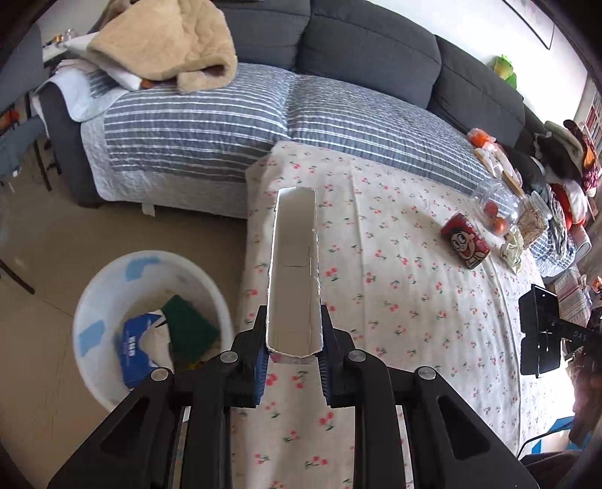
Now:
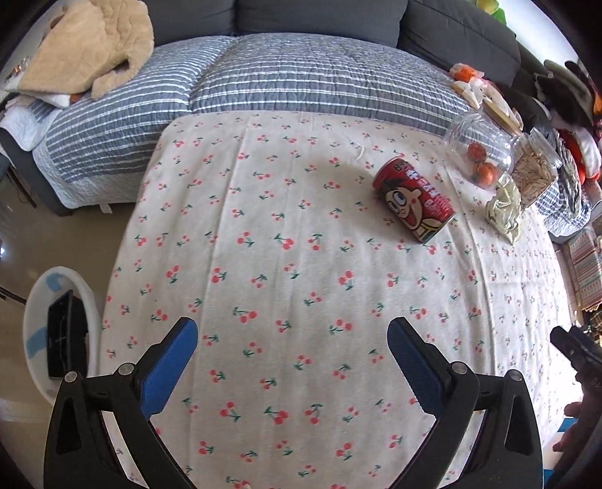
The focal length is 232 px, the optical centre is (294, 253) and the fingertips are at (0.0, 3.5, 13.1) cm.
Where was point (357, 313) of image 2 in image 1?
[446, 307]
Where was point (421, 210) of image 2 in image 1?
[474, 246]
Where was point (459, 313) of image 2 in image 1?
[492, 313]
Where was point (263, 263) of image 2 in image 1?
[395, 273]
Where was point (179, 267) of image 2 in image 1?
[337, 269]
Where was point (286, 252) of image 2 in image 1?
[405, 267]
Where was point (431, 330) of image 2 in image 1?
[481, 321]
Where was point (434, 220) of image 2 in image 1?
[481, 253]
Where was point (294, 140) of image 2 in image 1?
[386, 187]
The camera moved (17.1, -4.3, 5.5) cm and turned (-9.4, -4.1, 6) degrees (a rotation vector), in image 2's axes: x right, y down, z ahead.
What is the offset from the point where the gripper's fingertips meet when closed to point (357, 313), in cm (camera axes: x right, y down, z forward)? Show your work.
Match in image 1: (446, 307)
Lens distortion: too large to triangulate
Depth by eye ≈ 18.9 cm
Right of the camera ≈ 5.4 cm
Down from the camera ≈ 5.1 cm
From the fingertips = (right, down, depth) − fingertips = (5.4, 5.1, 18.9) − (0.0, 3.5, 13.1) = (5.4, 1.6, 5.8) cm
Between the fingers? no
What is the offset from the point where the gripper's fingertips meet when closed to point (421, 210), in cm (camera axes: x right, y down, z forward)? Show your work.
Match in image 1: (474, 246)
Lens distortion: too large to triangulate
Depth by eye ≈ 19.5 cm
Right of the camera ≈ 12.2 cm
Down from the camera ≈ -4.2 cm
From the fingertips = (right, down, depth) − fingertips = (12.2, -4.2, 19.5) − (0.0, 3.5, 13.1) = (12.2, -7.7, 6.4) cm
Between the fingers? no
